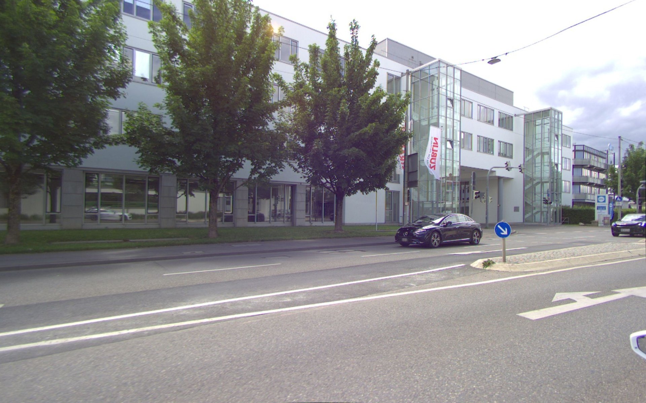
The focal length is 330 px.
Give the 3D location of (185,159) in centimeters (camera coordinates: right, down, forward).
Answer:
(-600, -185, 1418)

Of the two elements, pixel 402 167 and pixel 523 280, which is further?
pixel 402 167

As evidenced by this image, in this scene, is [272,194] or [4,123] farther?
[272,194]

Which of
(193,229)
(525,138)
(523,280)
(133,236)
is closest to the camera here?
(523,280)

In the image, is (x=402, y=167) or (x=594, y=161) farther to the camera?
(x=594, y=161)

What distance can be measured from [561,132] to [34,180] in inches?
2677

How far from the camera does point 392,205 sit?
3318cm

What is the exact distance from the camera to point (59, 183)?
710 inches

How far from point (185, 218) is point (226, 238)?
13355mm

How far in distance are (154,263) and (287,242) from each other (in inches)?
246

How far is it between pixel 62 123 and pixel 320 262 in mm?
10382

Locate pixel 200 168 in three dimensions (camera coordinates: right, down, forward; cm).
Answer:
(-562, -153, 1482)

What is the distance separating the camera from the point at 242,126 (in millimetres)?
15020

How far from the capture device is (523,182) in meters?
46.9

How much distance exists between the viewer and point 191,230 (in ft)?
60.5

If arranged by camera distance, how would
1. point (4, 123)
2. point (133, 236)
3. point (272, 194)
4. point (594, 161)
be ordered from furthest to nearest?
point (594, 161), point (272, 194), point (133, 236), point (4, 123)

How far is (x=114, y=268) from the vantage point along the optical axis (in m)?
8.87

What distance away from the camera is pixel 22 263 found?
902cm

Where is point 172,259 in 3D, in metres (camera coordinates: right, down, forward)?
(-5.02, 1.73, 10.85)

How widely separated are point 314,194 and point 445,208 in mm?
12809

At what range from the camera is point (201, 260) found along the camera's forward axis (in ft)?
34.4

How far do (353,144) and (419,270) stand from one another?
33.1 ft

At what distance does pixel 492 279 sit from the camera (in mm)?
7079
